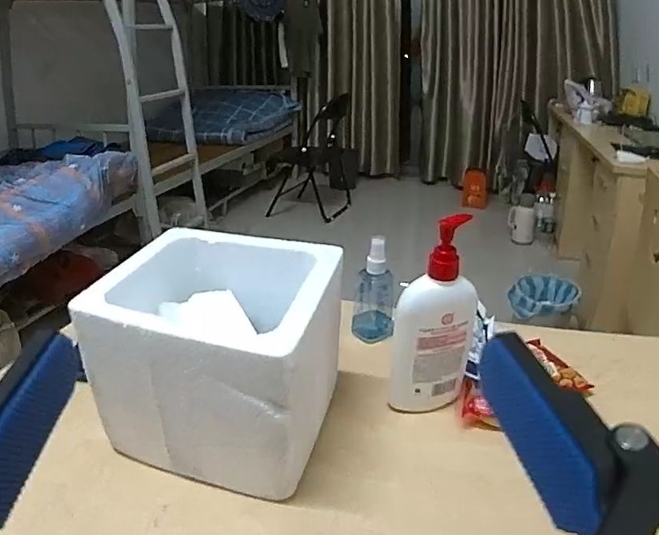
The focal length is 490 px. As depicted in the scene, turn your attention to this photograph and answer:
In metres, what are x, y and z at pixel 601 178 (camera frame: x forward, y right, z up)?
(1.653, 1.060, 0.299)

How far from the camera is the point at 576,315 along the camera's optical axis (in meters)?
1.886

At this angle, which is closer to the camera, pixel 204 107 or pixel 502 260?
pixel 502 260

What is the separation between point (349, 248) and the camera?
8.512 ft

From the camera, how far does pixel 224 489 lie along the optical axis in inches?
14.64

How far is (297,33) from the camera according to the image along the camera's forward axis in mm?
3186

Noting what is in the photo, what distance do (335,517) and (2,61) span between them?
2.697 meters

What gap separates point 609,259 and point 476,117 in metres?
2.089

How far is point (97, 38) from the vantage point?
2625mm

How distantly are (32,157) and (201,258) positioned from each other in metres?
1.970

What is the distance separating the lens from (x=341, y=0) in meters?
3.290

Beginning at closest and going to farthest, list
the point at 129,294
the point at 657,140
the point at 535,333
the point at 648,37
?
the point at 129,294
the point at 535,333
the point at 657,140
the point at 648,37

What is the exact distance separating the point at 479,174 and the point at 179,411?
311.2 centimetres

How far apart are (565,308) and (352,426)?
4.372 feet

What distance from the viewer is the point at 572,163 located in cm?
224.1

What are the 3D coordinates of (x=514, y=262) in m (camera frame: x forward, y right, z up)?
(2.427, 0.965, 0.004)

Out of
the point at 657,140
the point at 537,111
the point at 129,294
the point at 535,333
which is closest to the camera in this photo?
the point at 129,294

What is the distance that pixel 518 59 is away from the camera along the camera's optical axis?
121.47 inches

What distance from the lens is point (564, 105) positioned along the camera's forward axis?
2.823m

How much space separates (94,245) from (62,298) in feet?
1.893

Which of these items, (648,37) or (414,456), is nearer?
(414,456)

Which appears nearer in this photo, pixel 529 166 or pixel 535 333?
pixel 535 333

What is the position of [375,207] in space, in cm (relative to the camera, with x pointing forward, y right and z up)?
(318.7, 30.7, 38.9)
